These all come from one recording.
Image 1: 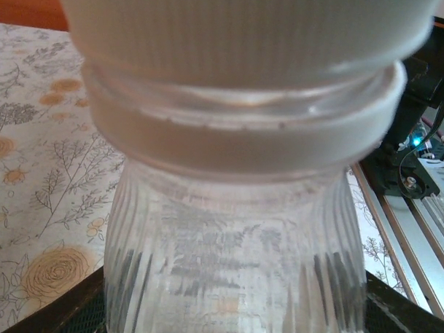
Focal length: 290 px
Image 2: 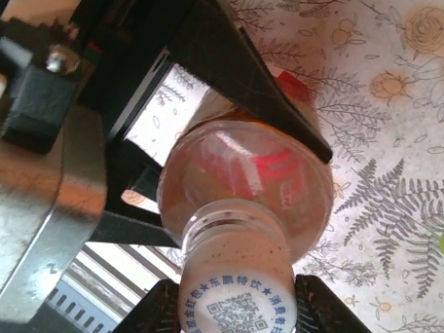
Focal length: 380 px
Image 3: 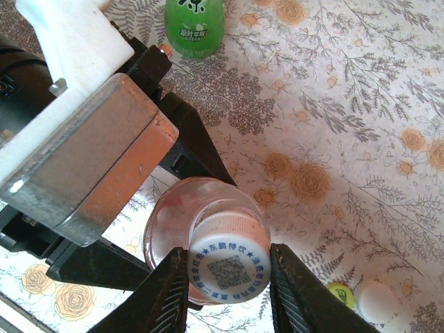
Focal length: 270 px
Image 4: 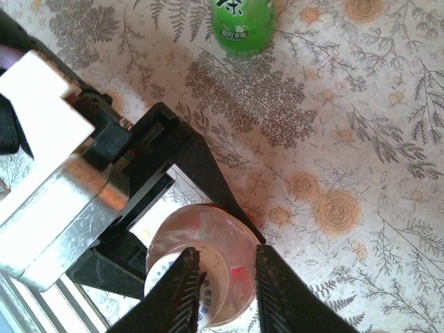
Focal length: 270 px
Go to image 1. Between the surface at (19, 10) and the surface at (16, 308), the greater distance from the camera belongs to the surface at (19, 10).
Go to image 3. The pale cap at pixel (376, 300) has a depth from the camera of 272 mm.
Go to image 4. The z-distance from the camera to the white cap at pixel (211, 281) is 96 mm.
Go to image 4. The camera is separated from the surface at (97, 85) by 324 mm.
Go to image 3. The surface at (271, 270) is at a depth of 90 mm.
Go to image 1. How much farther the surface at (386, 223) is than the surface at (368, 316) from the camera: 204 mm.
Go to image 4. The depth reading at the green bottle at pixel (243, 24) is 241 mm.
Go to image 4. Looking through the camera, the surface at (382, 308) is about 255 mm away.
